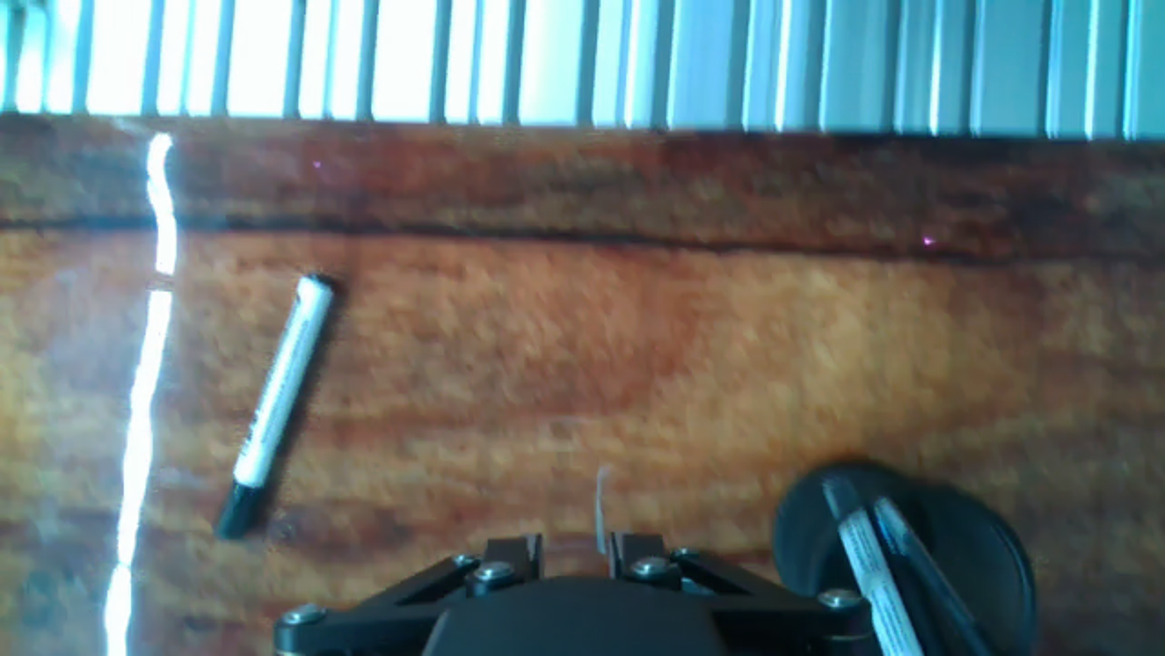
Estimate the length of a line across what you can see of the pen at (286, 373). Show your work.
True size: about 14.7 cm
Opposite edges: (230, 537), (319, 277)
Size in pixels = sqrt((319 - 230)^2 + (537 - 277)^2) = 275 px
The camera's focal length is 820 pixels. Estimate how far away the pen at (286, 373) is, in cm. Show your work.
Depth = focal length * true size / size in pixels = 820 * 14.7 / 275 = 43.8 cm
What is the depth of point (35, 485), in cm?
44.8
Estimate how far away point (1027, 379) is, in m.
0.424
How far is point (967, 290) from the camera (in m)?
0.428
